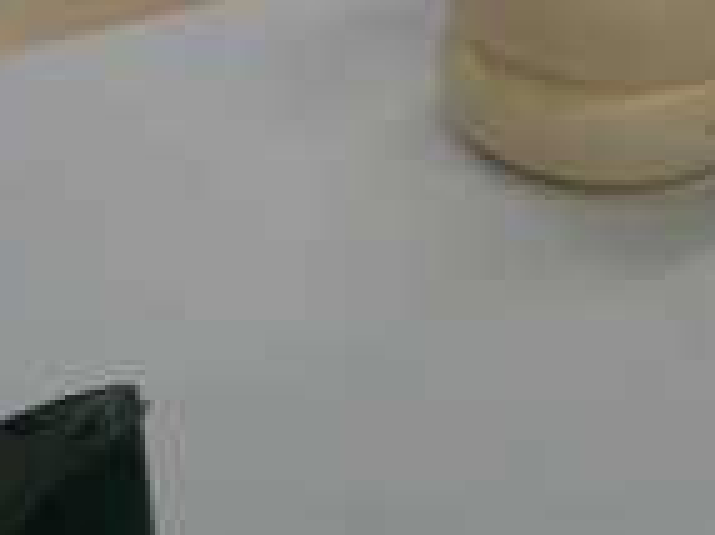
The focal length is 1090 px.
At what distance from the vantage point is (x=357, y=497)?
22.5cm

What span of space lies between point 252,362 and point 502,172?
0.105m

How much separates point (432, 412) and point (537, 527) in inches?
1.57

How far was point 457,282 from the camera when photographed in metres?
0.283

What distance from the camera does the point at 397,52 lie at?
0.389 meters

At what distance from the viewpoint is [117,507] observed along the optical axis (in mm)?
88

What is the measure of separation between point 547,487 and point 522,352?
0.142 ft

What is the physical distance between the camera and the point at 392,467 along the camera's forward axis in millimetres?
231

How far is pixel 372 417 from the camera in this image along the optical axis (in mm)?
244

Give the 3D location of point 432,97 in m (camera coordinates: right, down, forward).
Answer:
(0.026, -0.055, 0.362)

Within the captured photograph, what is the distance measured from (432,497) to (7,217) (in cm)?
15.5

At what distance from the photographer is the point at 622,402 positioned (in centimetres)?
24.3

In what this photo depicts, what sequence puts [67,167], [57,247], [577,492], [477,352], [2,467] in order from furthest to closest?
[67,167] → [57,247] → [477,352] → [577,492] → [2,467]

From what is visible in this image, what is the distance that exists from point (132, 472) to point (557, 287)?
0.200 metres

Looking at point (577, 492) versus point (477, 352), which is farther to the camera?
point (477, 352)

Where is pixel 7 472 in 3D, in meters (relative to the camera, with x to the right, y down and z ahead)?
(-0.025, 0.015, 0.081)

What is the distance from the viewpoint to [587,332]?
0.263 meters

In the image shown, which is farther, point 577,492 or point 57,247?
point 57,247

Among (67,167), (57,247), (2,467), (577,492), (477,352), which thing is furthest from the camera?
(67,167)

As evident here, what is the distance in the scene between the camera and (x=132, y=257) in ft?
0.974

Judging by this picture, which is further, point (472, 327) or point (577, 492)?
point (472, 327)

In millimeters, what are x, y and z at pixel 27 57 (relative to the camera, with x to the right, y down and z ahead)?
(-109, -70, 394)

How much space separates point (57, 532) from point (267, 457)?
15.8cm
